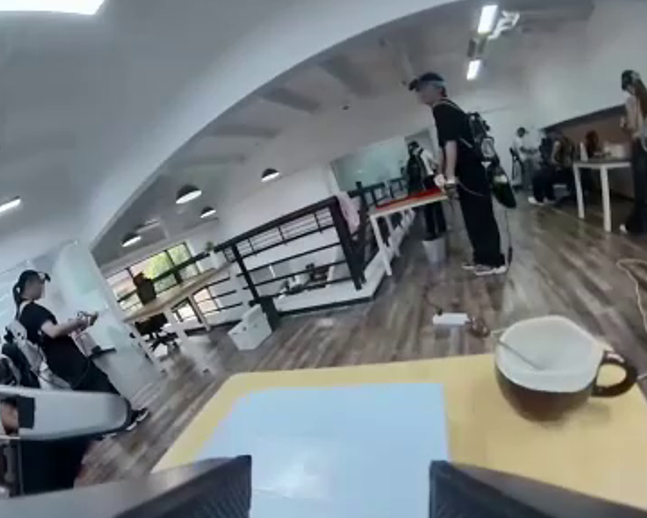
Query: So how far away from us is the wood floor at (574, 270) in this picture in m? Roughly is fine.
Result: 1.8 meters or so.
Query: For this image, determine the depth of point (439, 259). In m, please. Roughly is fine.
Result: Approximately 2.9 meters.
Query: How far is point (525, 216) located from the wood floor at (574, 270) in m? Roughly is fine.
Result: ~2.5 meters
